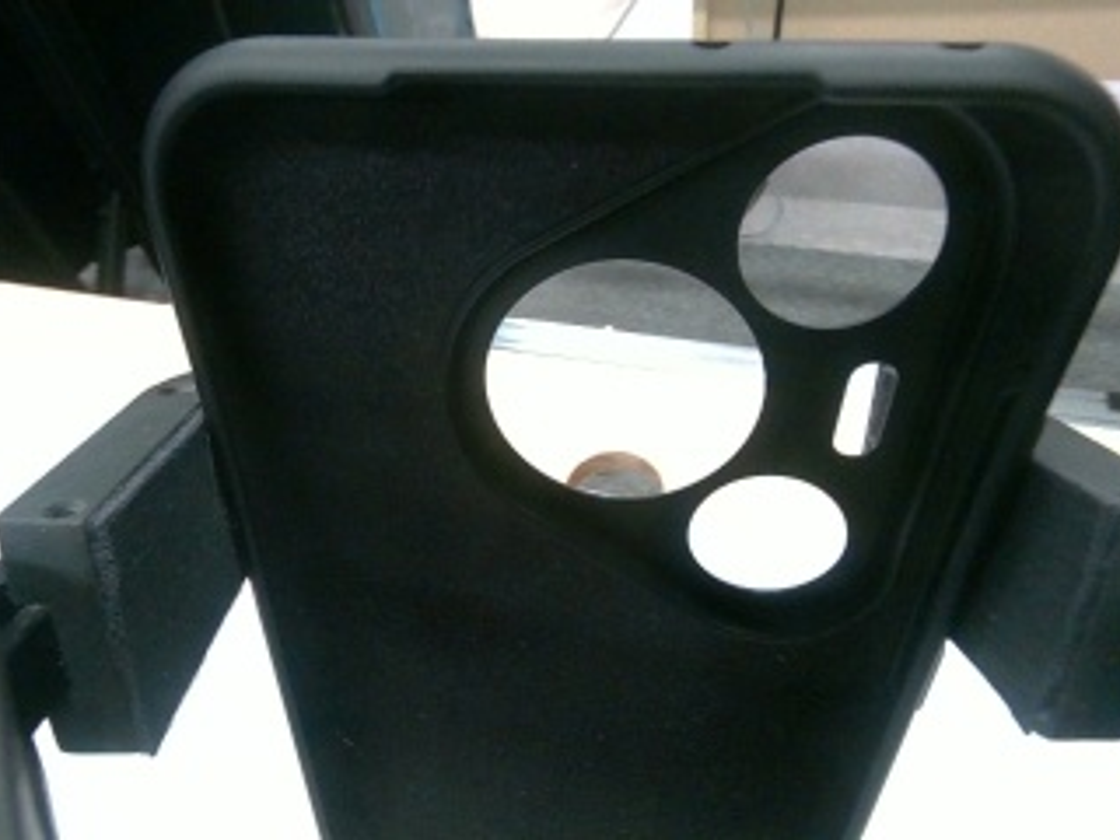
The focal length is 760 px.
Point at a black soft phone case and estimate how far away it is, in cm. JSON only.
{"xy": [547, 691], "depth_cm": 9.3}
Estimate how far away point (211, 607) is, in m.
0.086
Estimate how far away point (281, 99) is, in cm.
6.4
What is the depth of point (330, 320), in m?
0.073
